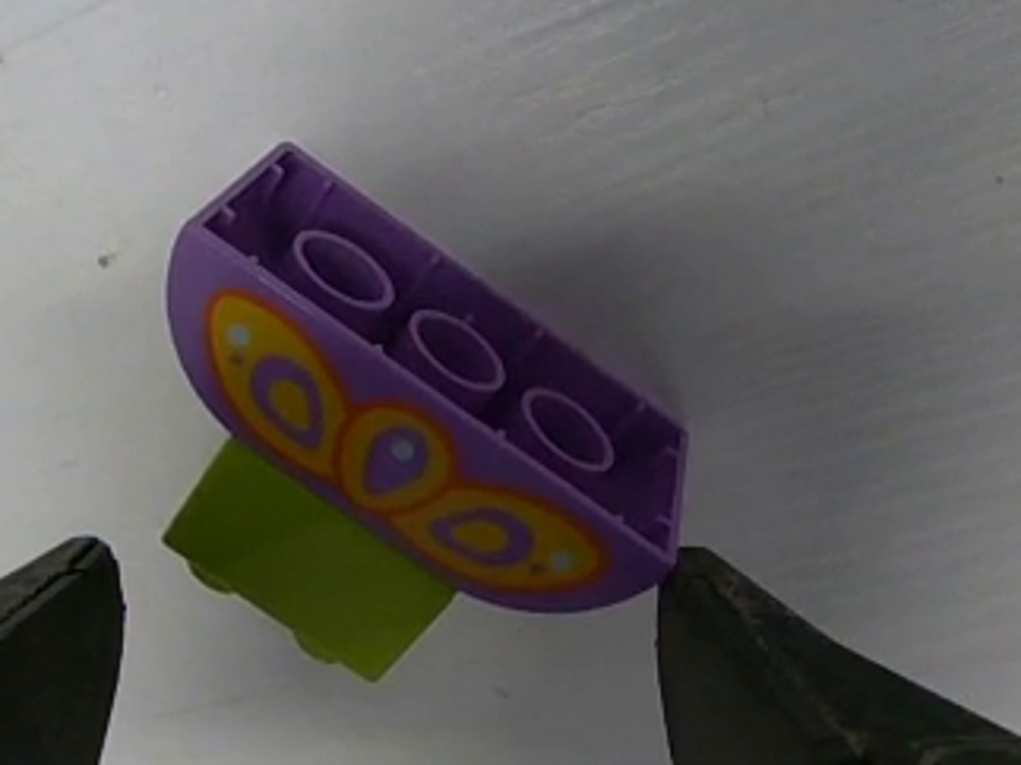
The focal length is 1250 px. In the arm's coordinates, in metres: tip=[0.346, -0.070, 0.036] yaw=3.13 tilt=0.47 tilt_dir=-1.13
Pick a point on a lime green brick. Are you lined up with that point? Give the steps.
Lime green brick: at (257, 538)
Going straight down, the gripper lands at: (383, 571)
Gap right in the picture: about -0.015 m
Gap up in the picture: about 0.005 m
Picture right, in the arm's axes = (cos(yaw), sin(yaw)) = (cos(3.13), sin(3.13)) = (-1.000, 0.012)
Picture up, in the arm's axes = (-sin(yaw), cos(yaw)) = (-0.012, -1.000)
Move = gap right * picture right + gap up * picture up = -0.015 * (-1.000, 0.012) + 0.005 * (-0.012, -1.000) = (0.015, -0.005) m
Target = tip + move = (0.346, -0.070) + (0.015, -0.005) = (0.361, -0.075) m
Length of the move = sqrt(0.015^2 + (-0.005)^2) = 0.016 m
Lined up (within 0.02 m)? 0.016 < 0.02, so yes
